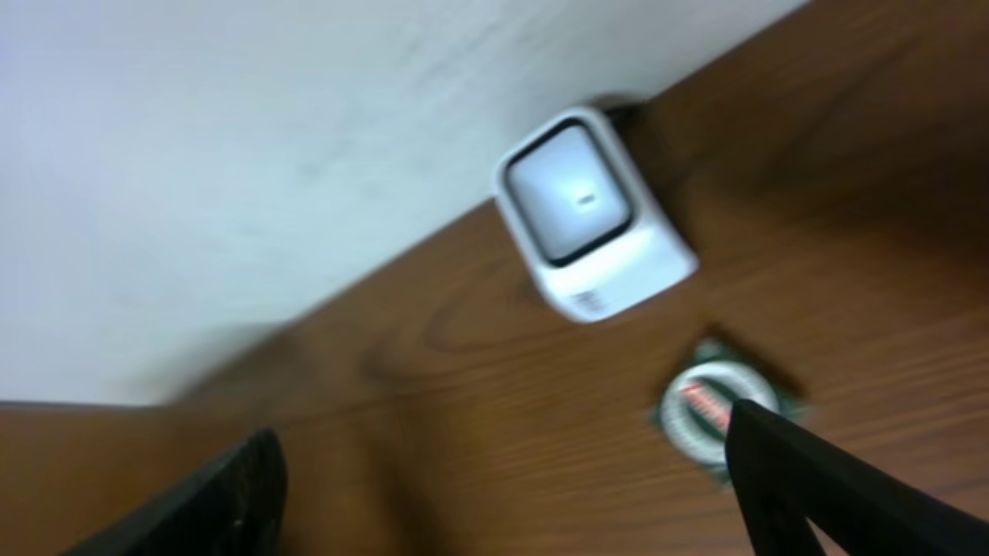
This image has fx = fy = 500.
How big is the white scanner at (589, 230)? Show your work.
Actual size: about 13.4 cm
Opposite edges: (530, 136), (636, 303)
Size in the image = sqrt((636 - 530)^2 + (303 - 136)^2) = 198 px
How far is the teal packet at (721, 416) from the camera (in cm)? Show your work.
Actual size: about 7.5 cm
Opposite edges: (688, 458), (764, 362)
Size in the image = sqrt((764 - 688)^2 + (458 - 362)^2) = 122 px
Depth = focal length * actual size / size in the image = 500 * 7.5 / 122 = 30.7 cm
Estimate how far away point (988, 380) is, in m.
0.244
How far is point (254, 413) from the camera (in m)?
0.591
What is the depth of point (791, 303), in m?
0.301
